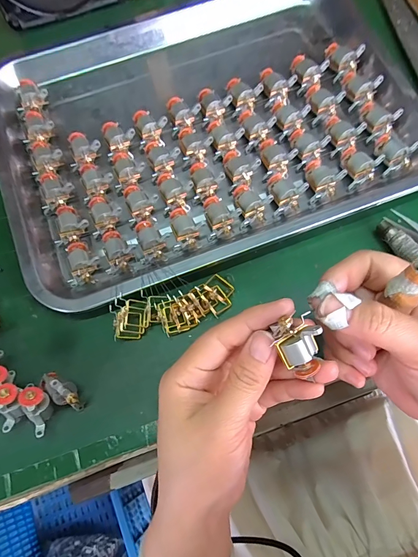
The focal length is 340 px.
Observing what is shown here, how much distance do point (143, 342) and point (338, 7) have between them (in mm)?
373

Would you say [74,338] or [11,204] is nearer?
[74,338]

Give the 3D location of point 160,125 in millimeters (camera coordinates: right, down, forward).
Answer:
(-39, -125, 324)

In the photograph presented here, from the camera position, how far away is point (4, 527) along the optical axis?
0.790m

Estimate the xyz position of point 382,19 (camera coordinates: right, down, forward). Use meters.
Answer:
(0.173, -0.249, 0.371)

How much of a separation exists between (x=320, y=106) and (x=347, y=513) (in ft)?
1.271

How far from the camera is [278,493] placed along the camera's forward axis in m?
0.377

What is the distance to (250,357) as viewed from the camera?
0.172 metres

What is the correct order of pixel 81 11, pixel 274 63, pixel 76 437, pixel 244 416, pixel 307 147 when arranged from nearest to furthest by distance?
pixel 244 416
pixel 76 437
pixel 307 147
pixel 274 63
pixel 81 11

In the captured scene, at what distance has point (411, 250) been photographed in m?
0.254

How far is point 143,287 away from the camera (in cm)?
26.3

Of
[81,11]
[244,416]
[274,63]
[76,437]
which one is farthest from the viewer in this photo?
[81,11]

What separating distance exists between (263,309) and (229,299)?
98 millimetres

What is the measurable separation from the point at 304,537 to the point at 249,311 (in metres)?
0.287

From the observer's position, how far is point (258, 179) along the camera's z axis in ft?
1.040

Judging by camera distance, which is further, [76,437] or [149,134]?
[149,134]

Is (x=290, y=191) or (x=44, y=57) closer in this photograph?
(x=290, y=191)

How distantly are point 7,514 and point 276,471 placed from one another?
30.70 inches

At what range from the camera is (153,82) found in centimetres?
36.6

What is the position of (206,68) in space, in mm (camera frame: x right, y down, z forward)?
(1, -196, 369)

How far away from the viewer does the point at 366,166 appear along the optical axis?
289 mm

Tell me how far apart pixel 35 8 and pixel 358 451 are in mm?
579

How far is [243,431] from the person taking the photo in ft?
0.540
